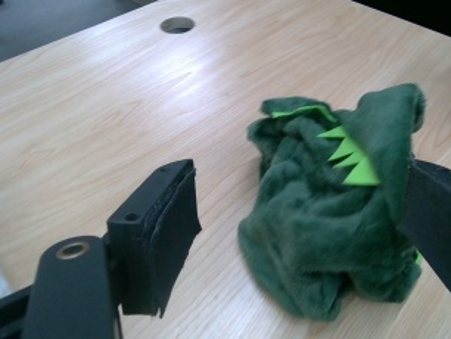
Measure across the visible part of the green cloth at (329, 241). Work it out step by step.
True span ≈ 13.7 cm
Opposite edges: (327, 319), (333, 113)
Span in pixels = √((333 - 327)² + (319 - 113)²) = 206 px
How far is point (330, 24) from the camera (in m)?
0.47
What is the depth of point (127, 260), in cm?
6.9
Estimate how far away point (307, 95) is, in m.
0.37
